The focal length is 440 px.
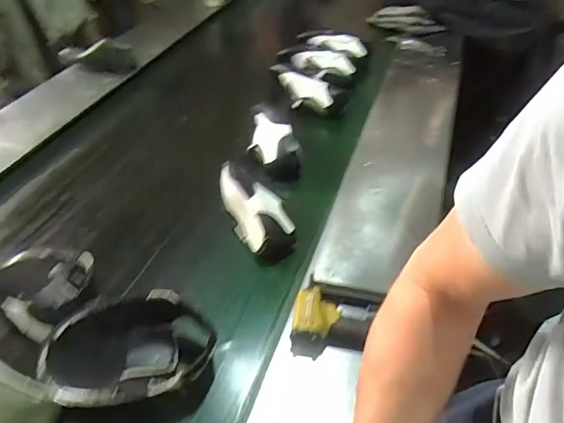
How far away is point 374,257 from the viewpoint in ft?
2.974

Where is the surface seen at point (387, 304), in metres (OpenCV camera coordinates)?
(0.098, 0.086, 0.418)

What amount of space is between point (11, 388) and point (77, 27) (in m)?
1.677

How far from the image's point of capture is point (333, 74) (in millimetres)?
1501

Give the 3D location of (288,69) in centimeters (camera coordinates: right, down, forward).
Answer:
(1.9, -45.2, 141.3)

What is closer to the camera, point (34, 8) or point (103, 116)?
point (103, 116)

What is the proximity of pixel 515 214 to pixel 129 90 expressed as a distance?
133.5 cm

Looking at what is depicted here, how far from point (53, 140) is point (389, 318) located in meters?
1.066

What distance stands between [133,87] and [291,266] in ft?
2.820

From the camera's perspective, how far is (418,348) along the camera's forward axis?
1.283ft

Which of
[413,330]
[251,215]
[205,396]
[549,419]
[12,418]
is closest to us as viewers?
[549,419]

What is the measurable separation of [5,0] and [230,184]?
4.726 feet

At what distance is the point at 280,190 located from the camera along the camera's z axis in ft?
3.673

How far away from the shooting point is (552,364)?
33.8cm

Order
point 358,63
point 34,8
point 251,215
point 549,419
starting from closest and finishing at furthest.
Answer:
point 549,419
point 251,215
point 358,63
point 34,8

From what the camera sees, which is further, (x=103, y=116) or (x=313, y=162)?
(x=313, y=162)

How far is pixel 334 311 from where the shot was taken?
29.48 inches

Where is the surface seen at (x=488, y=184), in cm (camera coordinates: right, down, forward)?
(14.1, -1.9, 31.2)

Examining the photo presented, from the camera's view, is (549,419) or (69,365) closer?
(549,419)

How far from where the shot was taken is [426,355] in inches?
15.36

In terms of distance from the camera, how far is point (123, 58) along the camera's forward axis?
153.6cm

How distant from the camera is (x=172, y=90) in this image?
61.74 inches

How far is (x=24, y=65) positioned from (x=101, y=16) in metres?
0.496
